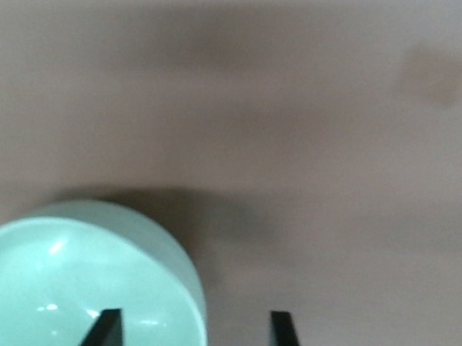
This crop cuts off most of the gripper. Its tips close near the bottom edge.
end effector to the pale green bowl at (41, 275) axial ... 107 mm
L/R of the pale green bowl at (41, 275) w.r.t. gripper ... Left
